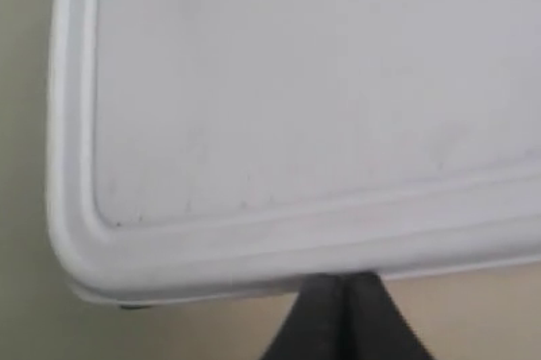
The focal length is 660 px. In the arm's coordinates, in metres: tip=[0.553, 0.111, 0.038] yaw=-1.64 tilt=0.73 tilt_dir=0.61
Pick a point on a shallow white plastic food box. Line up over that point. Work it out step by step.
Shallow white plastic food box: pixel (378, 42)
Spot straight below the gripper: (469, 308)
Gap right in the picture ≈ 0.001 m
Gap up in the picture ≈ 0.058 m
Picture right, in the arm's axes = (cos(yaw), sin(yaw)) = (cos(-1.64), sin(-1.64)) = (-0.069, -0.998)
Picture up, in the arm's axes = (-sin(yaw), cos(yaw)) = (0.998, -0.069)
Move = gap right × picture right + gap up × picture up = 0.001 × (-0.069, -0.998) + 0.058 × (0.998, -0.069) = (0.058, -0.005) m
New position = tip + move = (0.553, 0.111) + (0.058, -0.005) = (0.611, 0.106) m
Distance to move = √(0.058² + (-0.005)²) = 0.058 m
Lined up before moving (within 0.02 m)? 0.058 ≥ 0.02, so no
